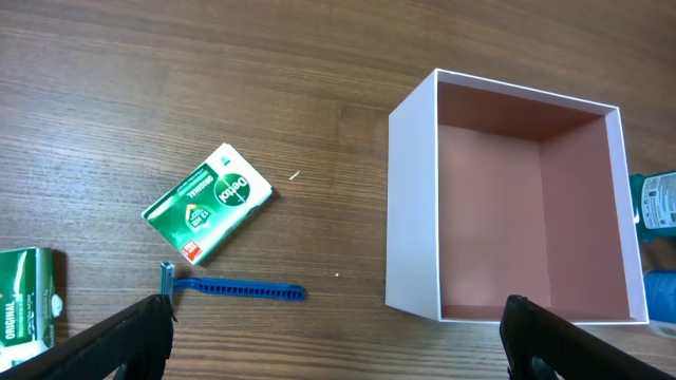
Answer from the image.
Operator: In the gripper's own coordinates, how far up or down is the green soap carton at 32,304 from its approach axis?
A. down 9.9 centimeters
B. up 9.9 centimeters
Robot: A. down 9.9 centimeters
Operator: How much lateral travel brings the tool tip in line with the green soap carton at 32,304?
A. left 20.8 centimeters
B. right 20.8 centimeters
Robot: A. left 20.8 centimeters
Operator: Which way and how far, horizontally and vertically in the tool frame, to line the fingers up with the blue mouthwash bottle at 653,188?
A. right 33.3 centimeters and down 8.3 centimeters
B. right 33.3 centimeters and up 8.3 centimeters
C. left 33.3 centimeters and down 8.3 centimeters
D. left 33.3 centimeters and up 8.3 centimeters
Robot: A. right 33.3 centimeters and down 8.3 centimeters
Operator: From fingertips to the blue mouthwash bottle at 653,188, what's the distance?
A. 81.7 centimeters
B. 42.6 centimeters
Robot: B. 42.6 centimeters
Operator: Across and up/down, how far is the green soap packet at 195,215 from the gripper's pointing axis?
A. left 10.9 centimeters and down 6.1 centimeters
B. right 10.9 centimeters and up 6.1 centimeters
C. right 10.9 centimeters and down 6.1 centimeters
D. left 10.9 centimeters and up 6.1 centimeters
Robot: A. left 10.9 centimeters and down 6.1 centimeters
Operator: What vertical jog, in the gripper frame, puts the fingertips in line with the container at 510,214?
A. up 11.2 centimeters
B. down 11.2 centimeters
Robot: B. down 11.2 centimeters
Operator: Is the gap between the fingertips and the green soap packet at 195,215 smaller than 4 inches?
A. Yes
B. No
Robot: B. No
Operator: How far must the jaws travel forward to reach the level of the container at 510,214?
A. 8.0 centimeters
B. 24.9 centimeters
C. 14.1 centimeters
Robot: B. 24.9 centimeters
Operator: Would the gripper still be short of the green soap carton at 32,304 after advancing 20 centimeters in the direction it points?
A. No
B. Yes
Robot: A. No
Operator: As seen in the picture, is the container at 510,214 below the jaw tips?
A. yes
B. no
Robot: B. no
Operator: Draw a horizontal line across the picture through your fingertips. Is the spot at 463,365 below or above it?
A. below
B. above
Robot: A. below
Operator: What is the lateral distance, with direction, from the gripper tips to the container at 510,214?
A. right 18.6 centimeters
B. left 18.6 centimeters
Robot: A. right 18.6 centimeters
